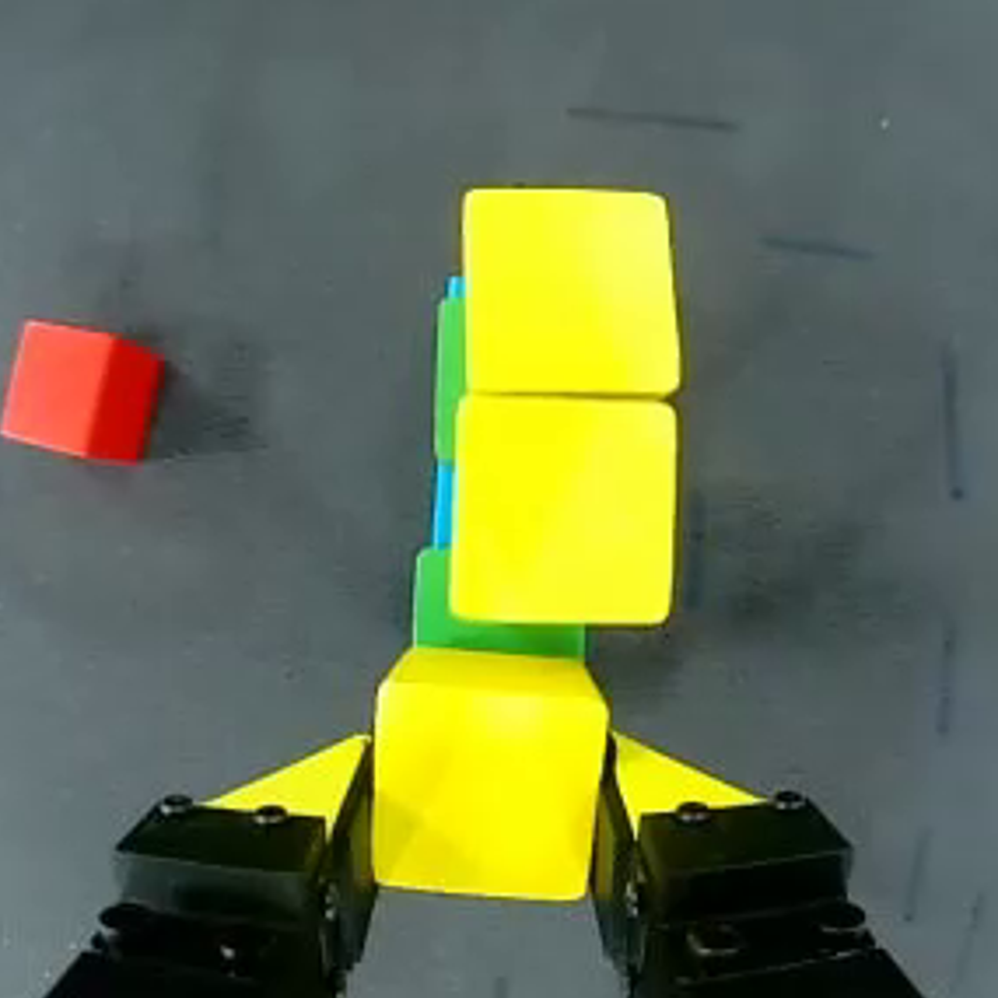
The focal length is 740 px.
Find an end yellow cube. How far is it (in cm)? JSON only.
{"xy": [569, 481], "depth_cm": 9.9}
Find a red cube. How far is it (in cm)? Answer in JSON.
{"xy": [85, 386], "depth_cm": 15.5}
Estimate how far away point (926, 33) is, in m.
0.200
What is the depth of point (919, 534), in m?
0.187
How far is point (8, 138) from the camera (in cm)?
18.9
